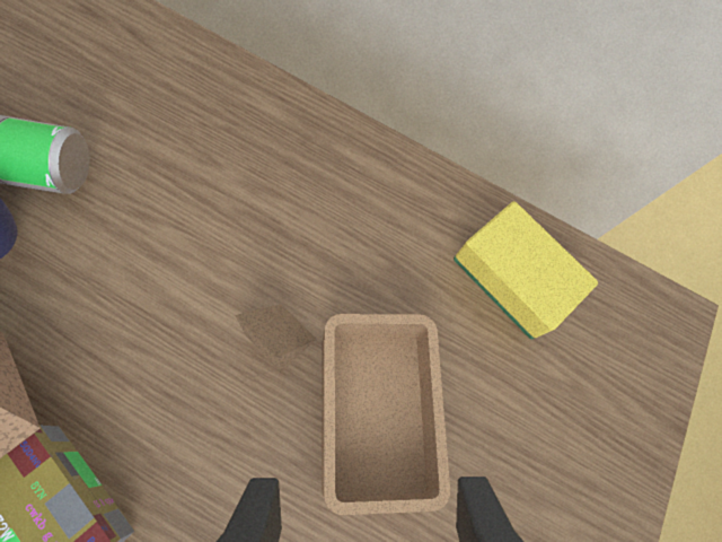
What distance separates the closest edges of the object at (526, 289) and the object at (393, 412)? 7 cm
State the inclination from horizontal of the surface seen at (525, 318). 90°
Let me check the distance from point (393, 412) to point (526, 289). 14 cm
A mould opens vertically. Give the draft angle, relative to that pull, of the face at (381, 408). 90°
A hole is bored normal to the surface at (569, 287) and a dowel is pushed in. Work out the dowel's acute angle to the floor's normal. 0°
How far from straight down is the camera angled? 21°
